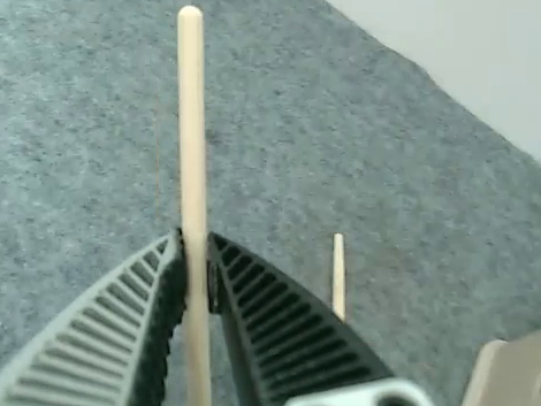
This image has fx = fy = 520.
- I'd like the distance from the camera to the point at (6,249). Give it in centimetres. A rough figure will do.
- 20 centimetres
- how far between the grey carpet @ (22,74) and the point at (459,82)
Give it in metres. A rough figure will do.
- 0.31 metres
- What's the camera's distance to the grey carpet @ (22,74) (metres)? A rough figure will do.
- 0.25 metres
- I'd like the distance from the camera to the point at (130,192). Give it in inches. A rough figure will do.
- 9 inches
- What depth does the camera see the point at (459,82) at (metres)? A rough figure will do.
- 0.41 metres
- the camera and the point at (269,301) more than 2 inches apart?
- Yes
